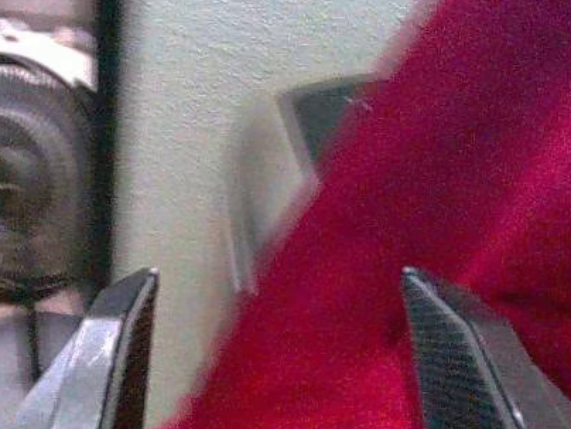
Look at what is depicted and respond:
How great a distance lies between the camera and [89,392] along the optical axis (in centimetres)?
7.2

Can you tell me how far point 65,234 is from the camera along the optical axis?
60.7 cm

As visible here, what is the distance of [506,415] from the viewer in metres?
0.077

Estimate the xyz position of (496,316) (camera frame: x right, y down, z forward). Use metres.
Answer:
(0.032, 0.016, 0.093)

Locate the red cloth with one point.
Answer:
[404, 234]

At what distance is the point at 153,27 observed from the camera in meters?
0.420

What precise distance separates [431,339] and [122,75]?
1.289 ft

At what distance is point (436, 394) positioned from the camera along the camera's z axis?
0.097 meters

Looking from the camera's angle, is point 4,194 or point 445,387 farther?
point 4,194

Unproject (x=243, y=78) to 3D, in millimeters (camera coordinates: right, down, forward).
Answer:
(-34, -109, 459)

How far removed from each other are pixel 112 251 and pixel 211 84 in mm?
183

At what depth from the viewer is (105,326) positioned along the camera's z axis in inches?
3.23

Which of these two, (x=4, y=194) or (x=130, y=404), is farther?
(x=4, y=194)

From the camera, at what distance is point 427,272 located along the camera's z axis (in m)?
0.109

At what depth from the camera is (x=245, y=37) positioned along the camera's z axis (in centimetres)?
44.2

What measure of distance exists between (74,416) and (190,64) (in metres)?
0.404
